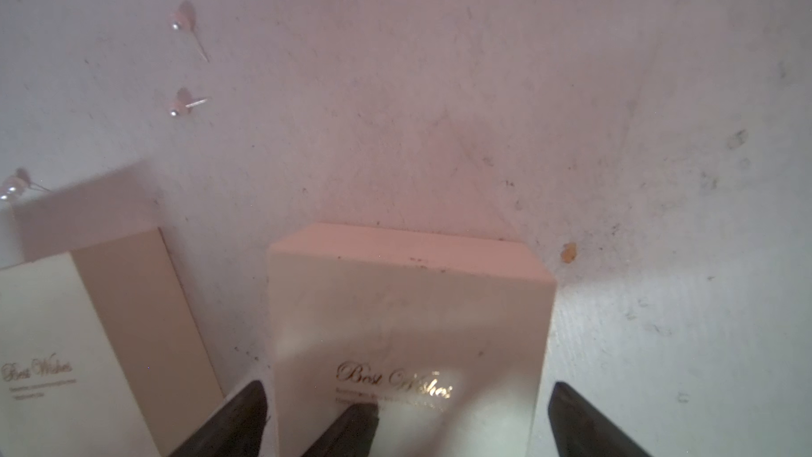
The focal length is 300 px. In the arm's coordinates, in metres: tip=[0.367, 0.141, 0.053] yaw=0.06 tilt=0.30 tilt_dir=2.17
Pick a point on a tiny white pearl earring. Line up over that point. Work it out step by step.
Tiny white pearl earring: pixel (182, 22)
Going straight down, the gripper lands at: (409, 399)
Error right in the picture ≈ -0.097 m
Error up in the picture ≈ 0.120 m
Picture right, in the arm's axes = (cos(yaw), sin(yaw)) = (cos(0.06), sin(0.06)) = (0.998, 0.060)
Picture up, in the arm's axes = (-sin(yaw), cos(yaw)) = (-0.060, 0.998)
Move = error right × picture right + error up × picture up = -0.097 × (0.998, 0.060) + 0.120 × (-0.060, 0.998) = (-0.104, 0.114) m
Goal = tip + move = (0.367, 0.141) + (-0.104, 0.114) = (0.263, 0.255) m
Distance to move = √((-0.104)² + 0.114²) = 0.154 m
Lined up before the move (within 0.02 m)? 0.154 ≥ 0.02, so no
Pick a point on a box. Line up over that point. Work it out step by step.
Box: pixel (108, 389)
Going straight down, the gripper lands at: (409, 399)
Error right in the picture ≈ -0.130 m
Error up in the picture ≈ -0.019 m (measured in the arm's xy plane; from this camera angle, the point appears above the landing spot)
Picture right, in the arm's axes = (cos(yaw), sin(yaw)) = (cos(0.06), sin(0.06)) = (0.998, 0.060)
Picture up, in the arm's axes = (-sin(yaw), cos(yaw)) = (-0.060, 0.998)
Move = error right × picture right + error up × picture up = -0.130 × (0.998, 0.060) + (-0.019) × (-0.060, 0.998) = (-0.129, -0.027) m
Goal = tip + move = (0.367, 0.141) + (-0.129, -0.027) = (0.238, 0.114) m
Distance to move = √((-0.129)² + (-0.027)²) = 0.132 m
Lined up before the move (within 0.02 m)? 0.132 ≥ 0.02, so no
